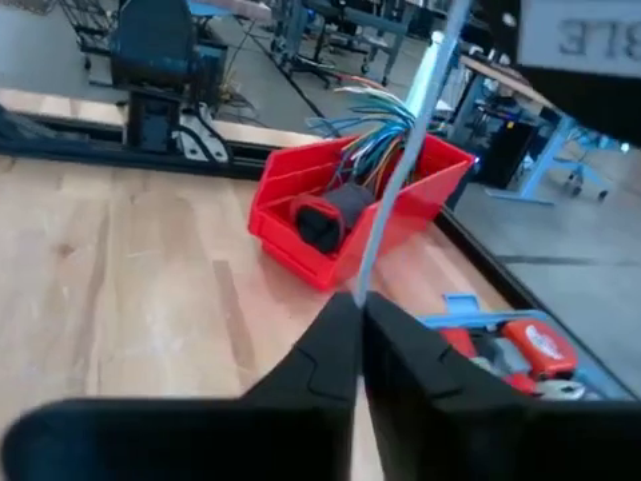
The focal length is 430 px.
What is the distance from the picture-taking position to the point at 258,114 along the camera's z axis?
291.8 centimetres

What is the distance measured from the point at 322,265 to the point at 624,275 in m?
2.92

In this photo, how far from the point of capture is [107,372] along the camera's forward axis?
0.878 ft

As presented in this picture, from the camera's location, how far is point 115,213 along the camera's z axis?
1.310ft

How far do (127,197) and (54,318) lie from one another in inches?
6.56

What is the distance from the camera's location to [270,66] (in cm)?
404.1

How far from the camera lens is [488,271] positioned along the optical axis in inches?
19.66

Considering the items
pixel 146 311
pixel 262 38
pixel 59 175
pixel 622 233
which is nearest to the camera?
pixel 146 311

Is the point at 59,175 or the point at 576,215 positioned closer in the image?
the point at 59,175

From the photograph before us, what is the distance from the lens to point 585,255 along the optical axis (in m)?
2.70

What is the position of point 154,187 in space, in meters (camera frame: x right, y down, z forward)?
(-0.175, -0.055, 0.455)

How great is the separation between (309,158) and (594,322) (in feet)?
7.16

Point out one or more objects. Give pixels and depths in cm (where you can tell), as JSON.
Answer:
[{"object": "red bin", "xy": [346, 201], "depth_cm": 39.4}, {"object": "white cord", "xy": [379, 229]}]

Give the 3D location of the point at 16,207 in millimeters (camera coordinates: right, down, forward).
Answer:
(-259, -28, 367)

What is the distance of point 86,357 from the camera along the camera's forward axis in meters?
0.27

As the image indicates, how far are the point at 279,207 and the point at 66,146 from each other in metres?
0.24

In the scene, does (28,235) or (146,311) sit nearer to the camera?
(146,311)

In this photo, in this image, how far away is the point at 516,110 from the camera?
3.12m
